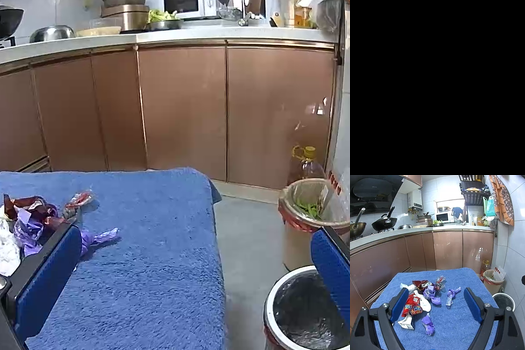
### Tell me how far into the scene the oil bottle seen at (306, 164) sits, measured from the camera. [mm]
970 millimeters

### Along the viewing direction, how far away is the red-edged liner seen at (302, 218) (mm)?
706 millimeters

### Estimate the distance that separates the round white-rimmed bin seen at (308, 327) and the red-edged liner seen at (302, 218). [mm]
316 millimeters

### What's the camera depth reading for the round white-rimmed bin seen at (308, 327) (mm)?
548 millimeters

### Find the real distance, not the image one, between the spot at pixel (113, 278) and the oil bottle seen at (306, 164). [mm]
883 millimeters

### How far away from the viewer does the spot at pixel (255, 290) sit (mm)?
820 millimeters

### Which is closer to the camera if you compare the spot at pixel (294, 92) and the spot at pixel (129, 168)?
The spot at pixel (294, 92)

